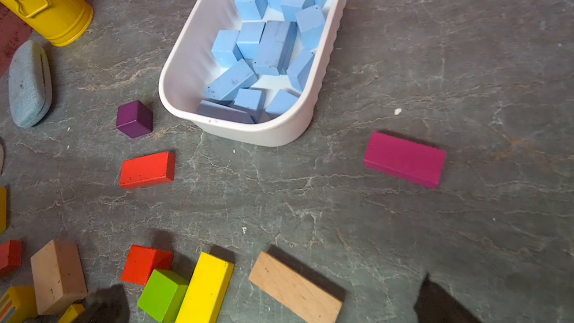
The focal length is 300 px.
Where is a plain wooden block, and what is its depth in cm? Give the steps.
Pixel: (275, 278)
Opposite edges: (254, 265), (335, 319)
Size in the image = √((335 − 254)² + (319 − 265)²) = 97 px
Physical size ≈ 7.3 cm
Depth = focal length × physical size / size in the image = 300 × 7.3 / 97 = 22.6 cm
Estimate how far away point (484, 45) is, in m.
0.290
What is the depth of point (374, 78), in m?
0.311
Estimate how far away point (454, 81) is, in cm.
28.4
